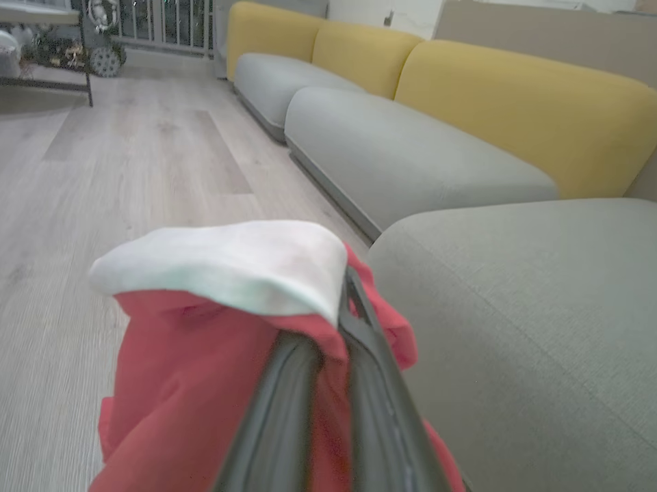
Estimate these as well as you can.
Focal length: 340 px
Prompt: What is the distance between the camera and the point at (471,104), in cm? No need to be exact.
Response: Its depth is about 135 centimeters.

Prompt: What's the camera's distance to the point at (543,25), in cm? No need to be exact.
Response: About 130 centimeters.

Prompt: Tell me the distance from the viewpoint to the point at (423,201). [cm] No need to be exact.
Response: Somewhere near 86 centimeters.

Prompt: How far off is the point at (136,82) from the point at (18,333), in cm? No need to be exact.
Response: approx 239 centimeters

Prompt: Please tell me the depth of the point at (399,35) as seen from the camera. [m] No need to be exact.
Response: Depth: 1.79 meters.

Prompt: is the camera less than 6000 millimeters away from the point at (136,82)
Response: Yes.

